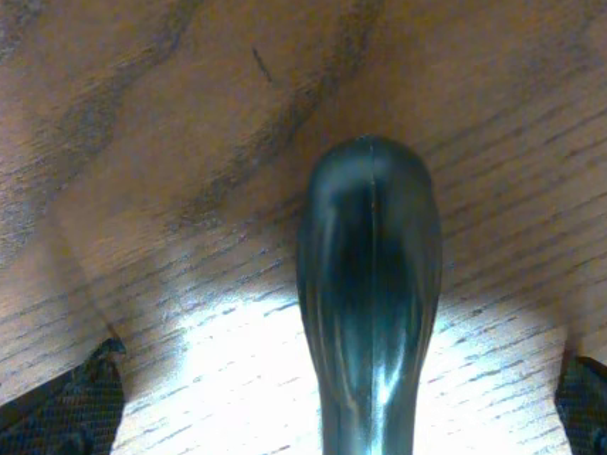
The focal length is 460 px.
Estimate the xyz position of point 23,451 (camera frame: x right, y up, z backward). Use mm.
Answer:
(-42, -34, -71)

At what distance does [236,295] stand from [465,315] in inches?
1.79

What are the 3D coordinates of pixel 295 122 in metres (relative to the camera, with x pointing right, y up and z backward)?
(-0.001, 0.018, -0.080)

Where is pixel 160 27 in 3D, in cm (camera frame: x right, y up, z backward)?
(-2.3, 3.3, -7.7)

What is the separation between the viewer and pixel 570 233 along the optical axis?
82 mm

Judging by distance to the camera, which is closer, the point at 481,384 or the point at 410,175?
the point at 410,175

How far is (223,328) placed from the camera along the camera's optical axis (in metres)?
0.094

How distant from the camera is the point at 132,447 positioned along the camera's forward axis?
0.106 m

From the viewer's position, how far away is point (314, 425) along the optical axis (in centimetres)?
10.0

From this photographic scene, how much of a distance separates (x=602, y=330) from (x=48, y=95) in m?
0.113

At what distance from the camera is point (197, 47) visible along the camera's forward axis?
3.04 inches

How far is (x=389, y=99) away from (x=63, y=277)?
0.232ft

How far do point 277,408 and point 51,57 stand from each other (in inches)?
3.12

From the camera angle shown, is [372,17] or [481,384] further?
[481,384]

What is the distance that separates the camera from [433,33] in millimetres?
73

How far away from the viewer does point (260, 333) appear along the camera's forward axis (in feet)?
0.308

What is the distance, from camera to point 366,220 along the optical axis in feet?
0.234

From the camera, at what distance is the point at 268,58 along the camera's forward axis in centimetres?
7.7

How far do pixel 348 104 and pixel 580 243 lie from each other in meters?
0.051

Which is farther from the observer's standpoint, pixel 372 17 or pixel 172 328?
pixel 172 328

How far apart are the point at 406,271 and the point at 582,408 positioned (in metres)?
0.046
